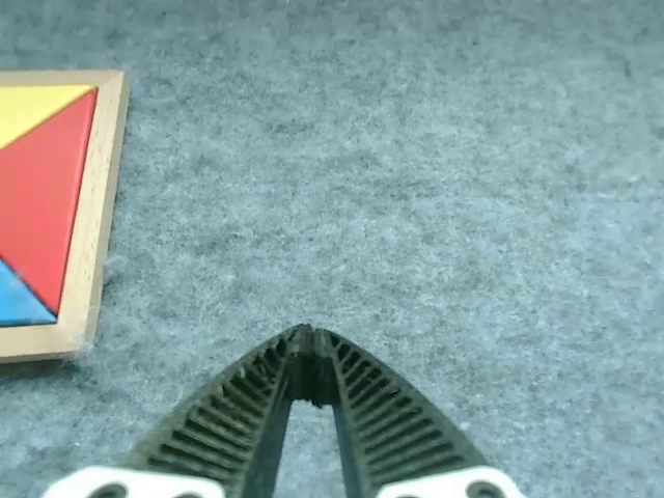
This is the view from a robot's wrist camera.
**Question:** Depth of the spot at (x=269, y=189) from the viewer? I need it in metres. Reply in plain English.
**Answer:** Along the camera's viewing axis, the spot at (x=269, y=189) is 0.192 metres out.

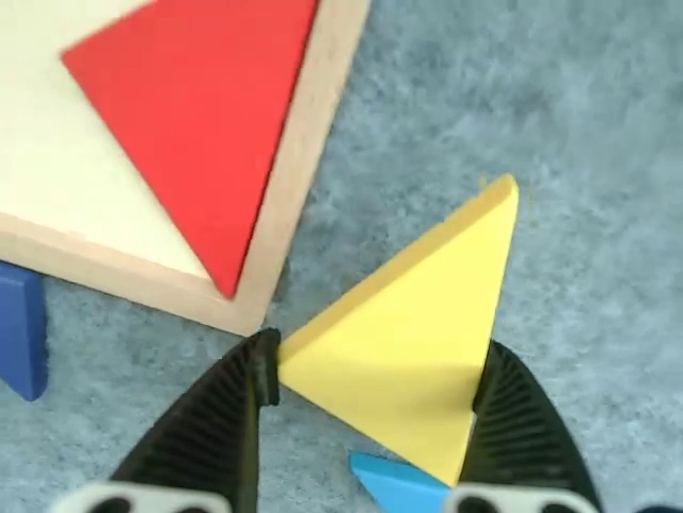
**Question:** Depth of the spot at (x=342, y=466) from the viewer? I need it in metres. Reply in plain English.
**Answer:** Along the camera's viewing axis, the spot at (x=342, y=466) is 0.172 metres out.

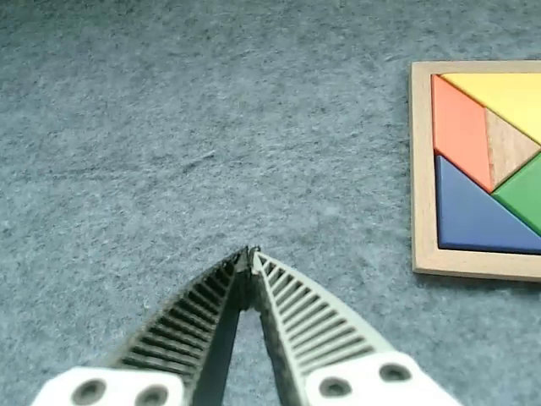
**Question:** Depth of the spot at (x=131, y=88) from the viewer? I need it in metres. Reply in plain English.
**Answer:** Along the camera's viewing axis, the spot at (x=131, y=88) is 0.257 metres out.

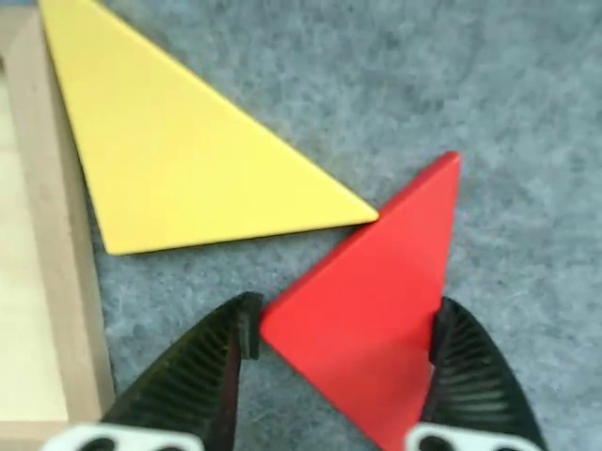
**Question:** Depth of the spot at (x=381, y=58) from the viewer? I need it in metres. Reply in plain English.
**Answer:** Along the camera's viewing axis, the spot at (x=381, y=58) is 0.104 metres out.

